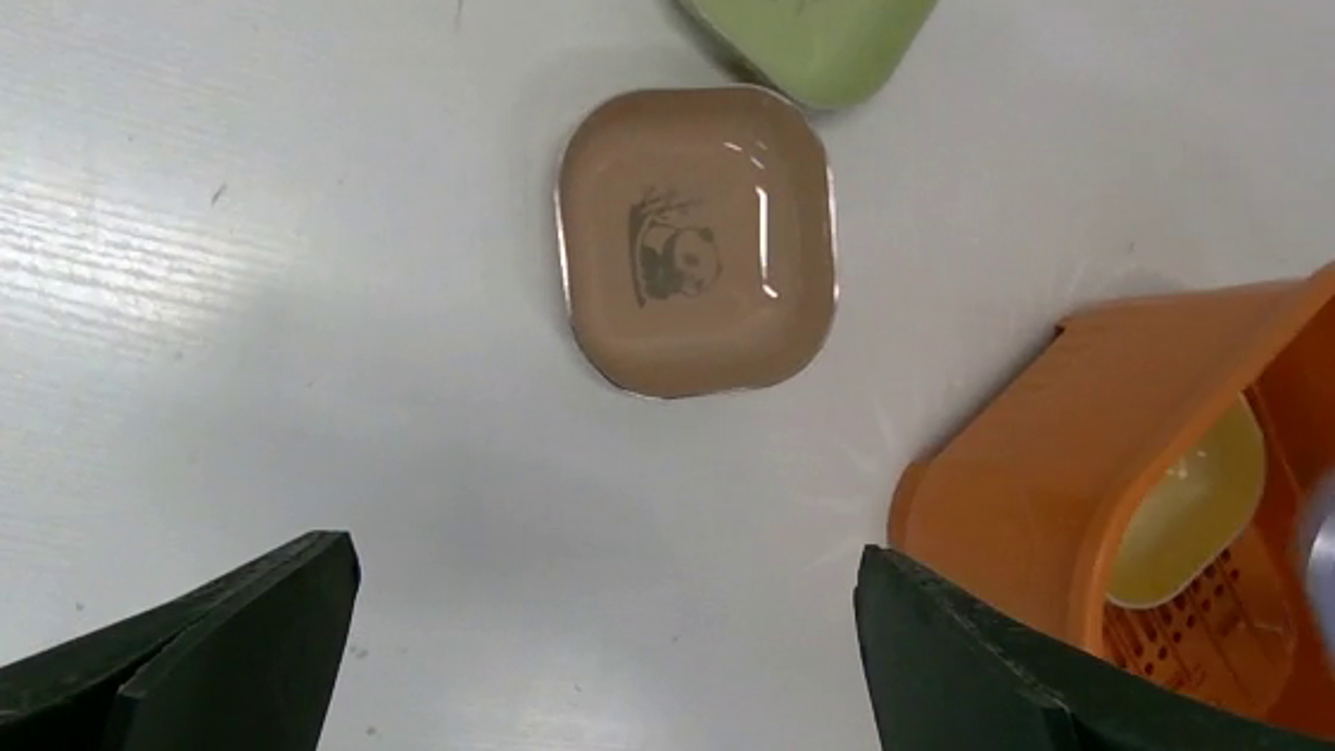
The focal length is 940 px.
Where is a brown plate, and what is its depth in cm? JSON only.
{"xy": [692, 191], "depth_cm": 46.8}
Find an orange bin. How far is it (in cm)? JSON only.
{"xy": [1020, 512], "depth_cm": 43.9}
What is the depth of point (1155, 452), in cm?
39.4
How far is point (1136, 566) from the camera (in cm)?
54.3
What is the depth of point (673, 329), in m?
0.475
